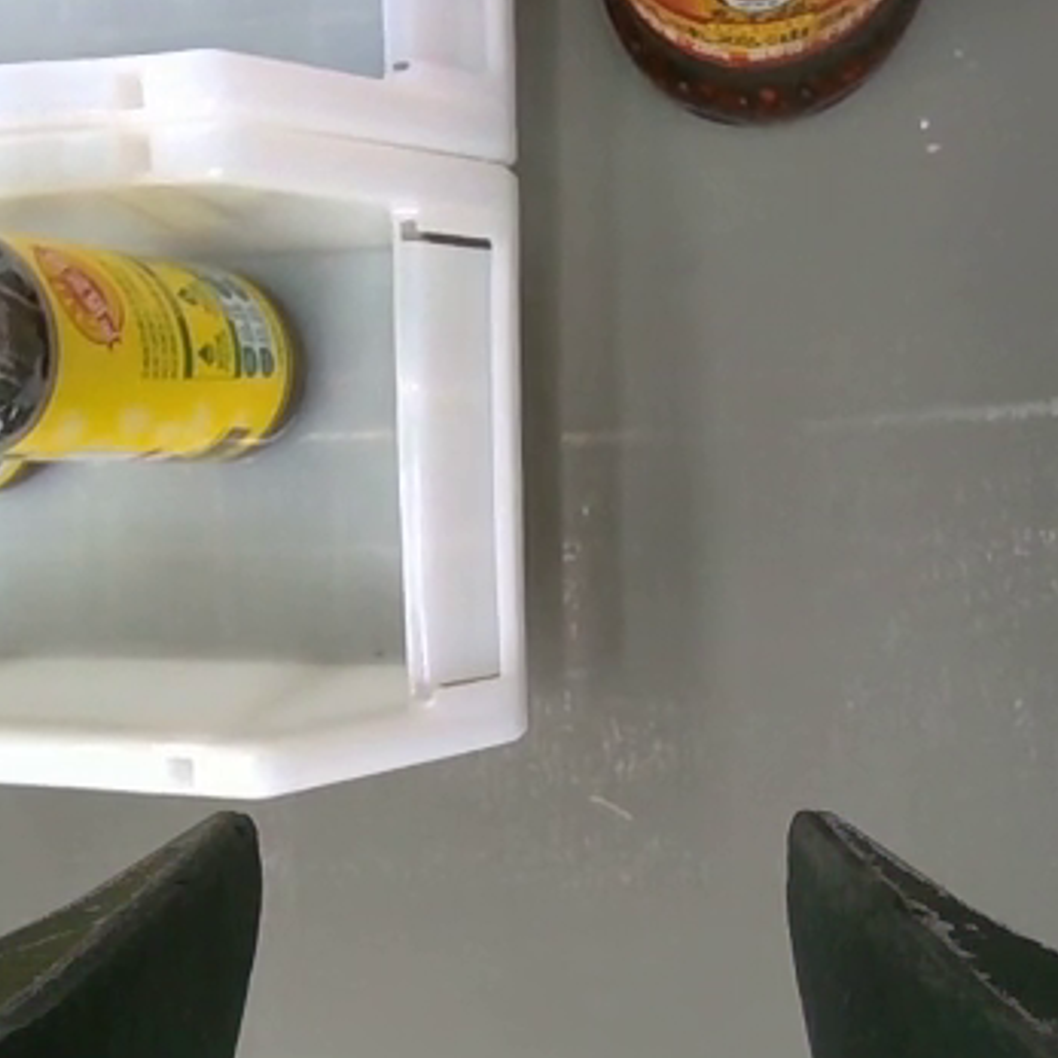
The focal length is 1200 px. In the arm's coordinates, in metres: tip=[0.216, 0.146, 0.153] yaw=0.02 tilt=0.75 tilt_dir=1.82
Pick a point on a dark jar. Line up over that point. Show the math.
Dark jar: pixel (757, 25)
Going straight down, the gripper lands at: (654, 675)
Offset right in the picture ≈ 0.022 m
Offset up in the picture ≈ 0.122 m
Picture right, in the arm's axes = (cos(yaw), sin(yaw)) = (cos(0.02), sin(0.02)) = (1.000, 0.020)
Picture up, in the arm's axes = (-sin(yaw), cos(yaw)) = (-0.020, 1.000)
Move = offset right × picture right + offset up × picture up = 0.022 × (1.000, 0.020) + 0.122 × (-0.020, 1.000) = (0.020, 0.122) m
Target = tip + move = (0.216, 0.146) + (0.020, 0.122) = (0.236, 0.268) m
Length of the move = √(0.020² + 0.122²) = 0.124 m
Already lined up (within 0.02 m)? 0.124 ≥ 0.02, so no
